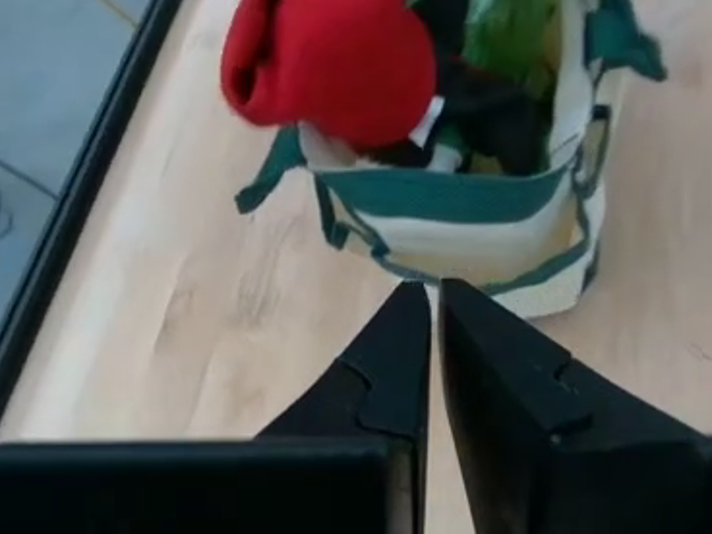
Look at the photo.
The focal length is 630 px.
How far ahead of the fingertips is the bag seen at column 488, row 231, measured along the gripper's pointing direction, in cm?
11.8 centimeters
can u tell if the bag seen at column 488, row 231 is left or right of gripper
right
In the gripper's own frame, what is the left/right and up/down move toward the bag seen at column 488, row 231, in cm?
right: 3.5 centimeters, down: 3.8 centimeters
